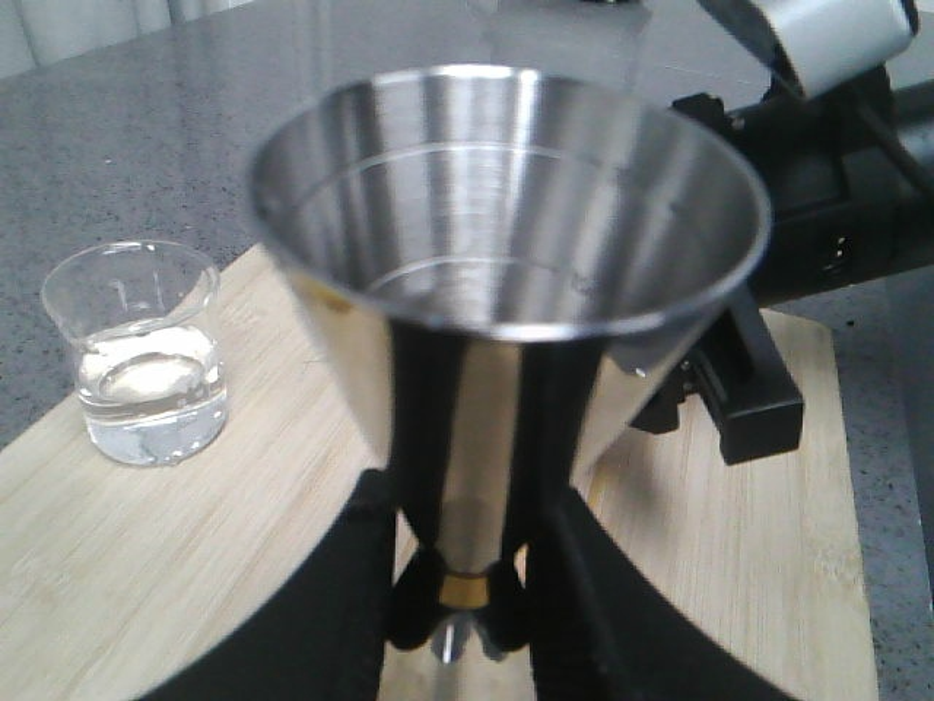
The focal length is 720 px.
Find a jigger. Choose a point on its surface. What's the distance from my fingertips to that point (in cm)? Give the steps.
Where the fingertips would meet: pixel (465, 525), depth ≈ 11.6 cm
Jigger: pixel (504, 244), depth ≈ 11.2 cm
Ahead = object depth - fingertip depth = 11.2 - 11.6 = -0.4 cm
Right of the fingertips ≈ 0.6 cm
Down from the fingertips ≈ -4.5 cm
Total distance = sqrt(ahead^2 + right^2 + down^2) = sqrt((-0.4)^2 + 0.6^2 + (-4.5)^2) = 4.6 cm
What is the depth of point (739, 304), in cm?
18.8
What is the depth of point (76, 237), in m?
0.39
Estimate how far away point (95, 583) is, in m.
0.21
